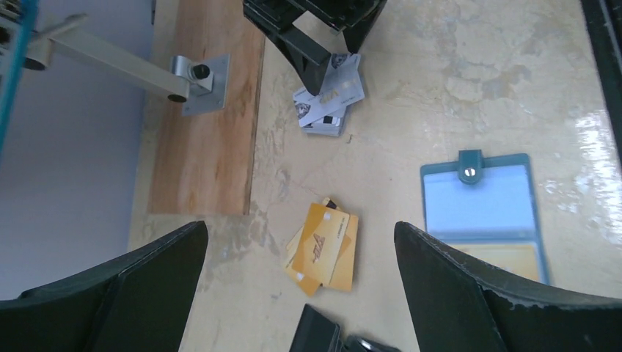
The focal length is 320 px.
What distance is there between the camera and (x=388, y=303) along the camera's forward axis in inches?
13.60

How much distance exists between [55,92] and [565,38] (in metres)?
0.707

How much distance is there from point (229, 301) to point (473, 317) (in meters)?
0.428

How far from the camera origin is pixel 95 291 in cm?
7.4

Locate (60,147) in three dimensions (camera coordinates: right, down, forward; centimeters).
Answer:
(-41.6, -5.1, 50.7)

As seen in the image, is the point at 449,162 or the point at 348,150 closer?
the point at 449,162

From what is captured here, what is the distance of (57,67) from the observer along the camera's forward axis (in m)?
0.516

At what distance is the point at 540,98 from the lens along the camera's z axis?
12.43 inches

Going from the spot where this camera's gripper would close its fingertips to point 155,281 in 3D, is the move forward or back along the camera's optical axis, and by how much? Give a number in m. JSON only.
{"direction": "back", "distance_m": 0.049}

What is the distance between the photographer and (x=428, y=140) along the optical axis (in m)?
0.360

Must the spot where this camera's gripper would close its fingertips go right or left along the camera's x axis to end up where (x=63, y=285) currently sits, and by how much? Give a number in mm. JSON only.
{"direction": "left", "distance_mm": 56}

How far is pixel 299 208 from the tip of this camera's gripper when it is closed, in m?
0.274

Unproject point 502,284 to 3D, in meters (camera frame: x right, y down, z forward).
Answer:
(0.046, 0.026, 0.078)

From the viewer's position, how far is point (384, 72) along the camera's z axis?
15.84 inches

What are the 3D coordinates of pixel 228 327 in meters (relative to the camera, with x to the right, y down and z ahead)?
(-0.122, 0.208, 0.438)

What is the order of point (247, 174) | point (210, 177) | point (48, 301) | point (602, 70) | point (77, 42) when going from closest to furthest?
1. point (48, 301)
2. point (602, 70)
3. point (77, 42)
4. point (247, 174)
5. point (210, 177)

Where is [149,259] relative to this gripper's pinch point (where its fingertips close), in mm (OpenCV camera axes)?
(-44, 1, -51)

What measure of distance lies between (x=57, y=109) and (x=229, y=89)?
285 millimetres

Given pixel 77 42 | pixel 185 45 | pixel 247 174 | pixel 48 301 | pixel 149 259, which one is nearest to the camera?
pixel 48 301

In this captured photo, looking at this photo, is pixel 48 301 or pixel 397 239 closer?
pixel 48 301

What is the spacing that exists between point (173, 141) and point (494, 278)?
56.6cm

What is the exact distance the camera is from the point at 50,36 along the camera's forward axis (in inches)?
11.29

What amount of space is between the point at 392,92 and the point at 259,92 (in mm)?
213

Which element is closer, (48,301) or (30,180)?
(48,301)

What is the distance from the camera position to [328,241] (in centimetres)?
36.9

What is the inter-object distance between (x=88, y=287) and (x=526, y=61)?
40.4 cm

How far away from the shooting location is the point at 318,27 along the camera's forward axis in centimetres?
46.7
